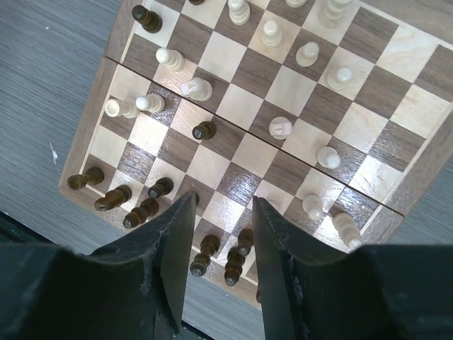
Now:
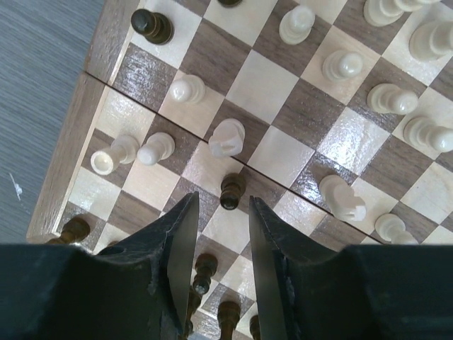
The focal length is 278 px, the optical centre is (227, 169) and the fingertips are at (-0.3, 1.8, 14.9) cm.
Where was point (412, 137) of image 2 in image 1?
[333, 84]
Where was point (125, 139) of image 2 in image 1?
[130, 99]
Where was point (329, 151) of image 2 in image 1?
[274, 100]
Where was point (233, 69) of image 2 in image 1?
[202, 46]
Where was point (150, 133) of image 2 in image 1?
[147, 94]
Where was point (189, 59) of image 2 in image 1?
[172, 41]
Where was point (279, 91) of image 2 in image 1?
[234, 58]
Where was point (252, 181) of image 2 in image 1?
[220, 127]
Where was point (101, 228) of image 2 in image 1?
[112, 174]
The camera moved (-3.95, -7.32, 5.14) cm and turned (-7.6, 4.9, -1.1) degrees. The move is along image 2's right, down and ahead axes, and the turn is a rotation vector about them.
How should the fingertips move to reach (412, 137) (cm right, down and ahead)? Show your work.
In image 1: (333, 84)
Lens distortion: small
Without the rotation = (333, 84) rotated by (7.6, -4.9, 1.1) degrees = (313, 47)
Shift in x = 313 - 412 = -99 px
Pixels from centre = 313 - 227 = 86 px
Depth = (focal length * move right - pixels from centre * move ahead) / shift = (278 * (-3.95) - 86 * 5.14) / (-99) = (-1098.1 - 442.04) / (-99) = -1540.14 / (-99) = 15.6 cm
Right of the camera = (x - centre x) * depth / focal length = (412 - 227) * 15.6 / 278 = 10.4 cm
Down from the camera = (y - centre y) * depth / focal length = (137 - 169) * 15.6 / 278 = -1.8 cm
From the fingertips = (right, down, depth) - fingertips = (10.4, -1.8, 15.6) - (-0.3, 1.8, 14.9) = (10.7, -3.6, 0.7) cm
Between the fingers? no
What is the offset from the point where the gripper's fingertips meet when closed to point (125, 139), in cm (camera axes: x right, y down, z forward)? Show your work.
In image 1: (130, 99)
Lens distortion: small
Without the rotation = (130, 99) rotated by (7.6, -4.9, 1.1) degrees = (99, 53)
Shift in y = 53 - 139 = -86 px
Pixels from centre = 53 - 169 = -116 px
Depth = (focal length * move down - pixels from centre * move ahead) / shift = (278 * (-7.32) - (-116) * 5.14) / (-86) = (-2034.96 - (-596.24)) / (-86) = -1438.72 / (-86) = 16.7 cm
Right of the camera = (x - centre x) * depth / focal length = (125 - 227) * 16.7 / 278 = -6.1 cm
Down from the camera = (y - centre y) * depth / focal length = (139 - 169) * 16.7 / 278 = -1.8 cm
From the fingertips = (right, down, depth) - fingertips = (-6.1, -1.8, 16.7) - (-0.3, 1.8, 14.9) = (-5.8, -3.6, 1.8) cm
Between the fingers? no
